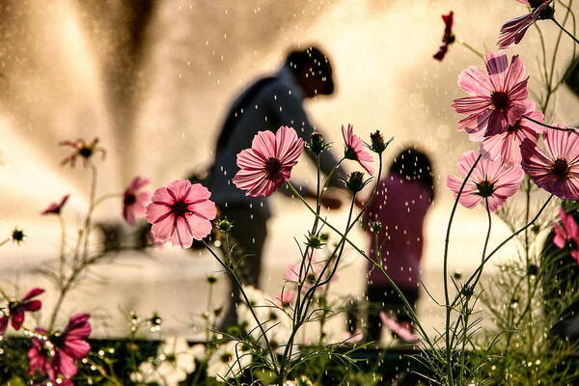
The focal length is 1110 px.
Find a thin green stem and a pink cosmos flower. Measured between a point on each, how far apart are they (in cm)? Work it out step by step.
Thin green stem: pixel (447, 272), depth ~ 102.2 cm
Pink cosmos flower: pixel (492, 95), depth ~ 101.8 cm
Gap across the image ~ 16.8 cm
Depth gap = 102.2 - 101.8 = 0.4 cm
Total distance = sqrt(gap across the image**2 + depth gap**2) = sqrt(16.8**2 + 0.4**2) = 16.8 cm
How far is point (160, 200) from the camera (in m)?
1.068
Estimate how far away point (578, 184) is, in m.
1.021
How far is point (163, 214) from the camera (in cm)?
107.1
